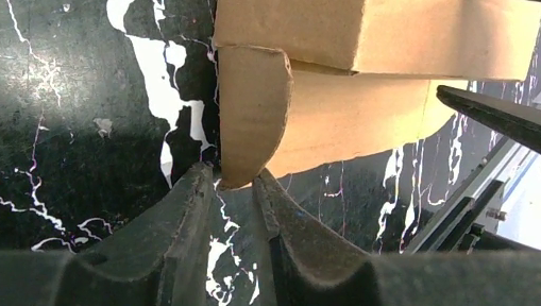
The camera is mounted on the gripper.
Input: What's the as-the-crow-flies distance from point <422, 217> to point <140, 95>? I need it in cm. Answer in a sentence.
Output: Measured in 3D, the distance from point <422, 217> to point <140, 95> is 26.9cm.
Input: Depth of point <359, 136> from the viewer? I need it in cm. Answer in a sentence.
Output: Measured from the camera, point <359, 136> is 23.1cm away.
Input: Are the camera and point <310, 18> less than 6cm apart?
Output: no
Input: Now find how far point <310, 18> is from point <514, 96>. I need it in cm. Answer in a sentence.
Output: The vector from point <514, 96> to point <310, 18> has a length of 41.6cm.
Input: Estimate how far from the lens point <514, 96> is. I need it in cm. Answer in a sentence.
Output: The camera is separated from point <514, 96> by 46.6cm.
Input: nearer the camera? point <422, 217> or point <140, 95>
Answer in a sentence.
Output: Looking at point <422, 217> and point <140, 95>, what sits nearer the lens is point <140, 95>.
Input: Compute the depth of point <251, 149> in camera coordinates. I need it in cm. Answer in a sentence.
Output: The camera depth at point <251, 149> is 14.4cm.
